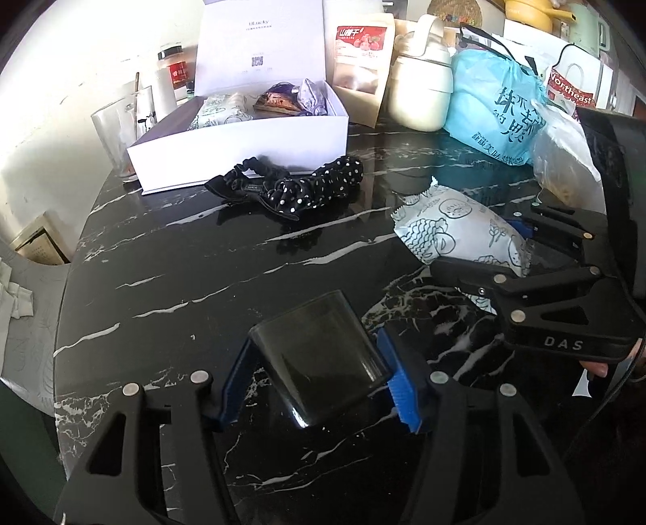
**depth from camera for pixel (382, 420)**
~9.8cm

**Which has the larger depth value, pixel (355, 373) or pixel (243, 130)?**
pixel (243, 130)

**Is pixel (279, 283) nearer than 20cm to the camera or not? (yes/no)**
yes

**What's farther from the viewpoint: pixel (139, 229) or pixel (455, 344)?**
pixel (139, 229)

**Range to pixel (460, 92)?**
~26.7cm

